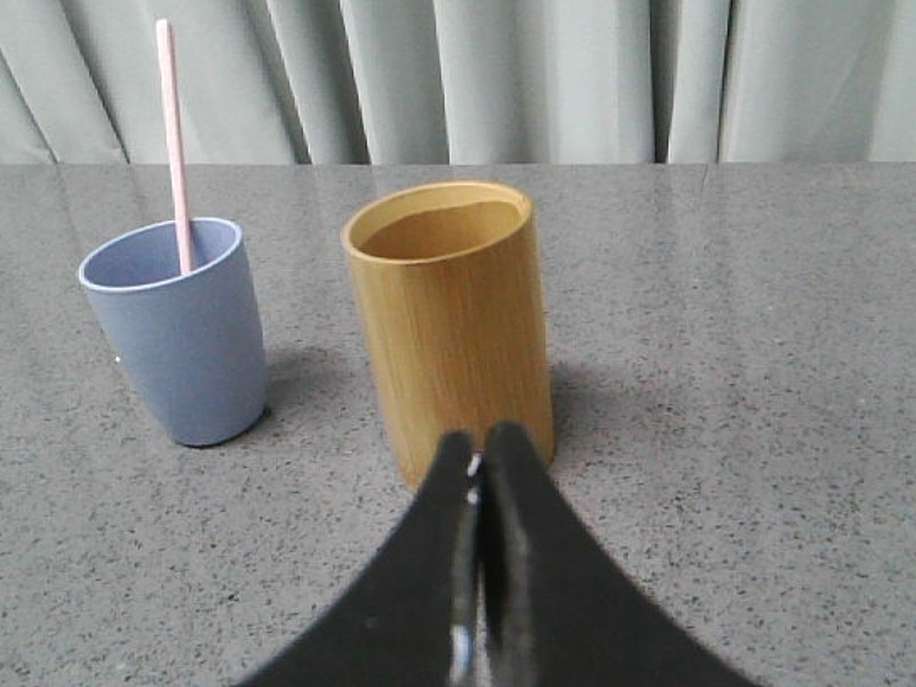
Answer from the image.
The span of the cup @ column 186, row 332 along its longest direction is 4.7 in.
The cup @ column 186, row 332 lies at roughly 15.6 in from the camera.
